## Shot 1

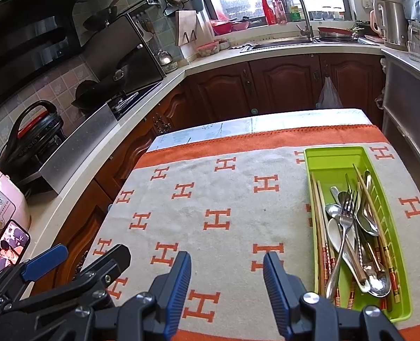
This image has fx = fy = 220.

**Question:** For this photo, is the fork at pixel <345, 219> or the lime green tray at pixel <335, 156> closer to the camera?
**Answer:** The fork.

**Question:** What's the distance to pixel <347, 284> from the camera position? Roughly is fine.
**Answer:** Roughly 20 centimetres.

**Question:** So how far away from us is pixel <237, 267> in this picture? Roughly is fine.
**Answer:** Roughly 28 centimetres.

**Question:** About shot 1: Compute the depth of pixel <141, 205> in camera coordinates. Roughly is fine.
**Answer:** Roughly 47 centimetres.

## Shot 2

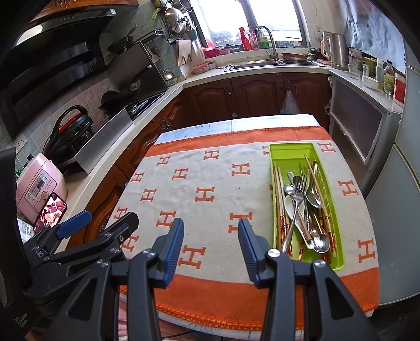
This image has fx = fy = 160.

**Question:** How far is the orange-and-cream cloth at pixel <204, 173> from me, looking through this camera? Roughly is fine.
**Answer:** Roughly 43 centimetres.

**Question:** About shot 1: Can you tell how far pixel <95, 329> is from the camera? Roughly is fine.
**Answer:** Roughly 6 centimetres.

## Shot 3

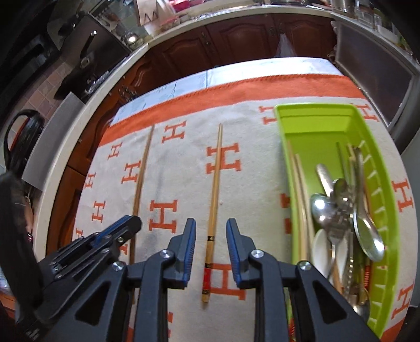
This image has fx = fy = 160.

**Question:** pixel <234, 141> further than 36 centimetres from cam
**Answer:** No.

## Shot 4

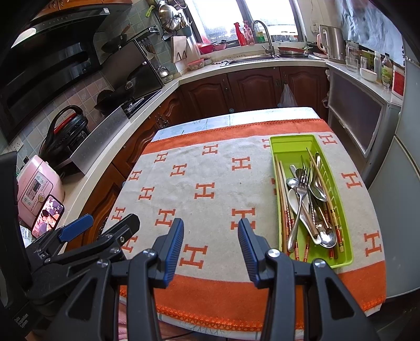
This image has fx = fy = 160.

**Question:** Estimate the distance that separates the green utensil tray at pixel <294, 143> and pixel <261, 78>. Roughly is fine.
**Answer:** Roughly 82 centimetres.

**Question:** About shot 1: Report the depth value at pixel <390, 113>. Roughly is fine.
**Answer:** Roughly 76 centimetres.

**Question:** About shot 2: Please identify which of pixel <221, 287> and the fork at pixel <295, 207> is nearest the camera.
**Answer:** Pixel <221, 287>.

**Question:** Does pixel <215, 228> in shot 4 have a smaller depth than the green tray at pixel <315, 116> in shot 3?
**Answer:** No.

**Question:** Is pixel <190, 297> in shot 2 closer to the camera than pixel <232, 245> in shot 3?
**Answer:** No.

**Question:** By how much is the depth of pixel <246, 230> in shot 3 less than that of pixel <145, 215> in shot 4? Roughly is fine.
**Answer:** 21 centimetres.

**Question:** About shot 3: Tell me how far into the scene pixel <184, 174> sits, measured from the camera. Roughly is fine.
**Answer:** Roughly 22 centimetres.

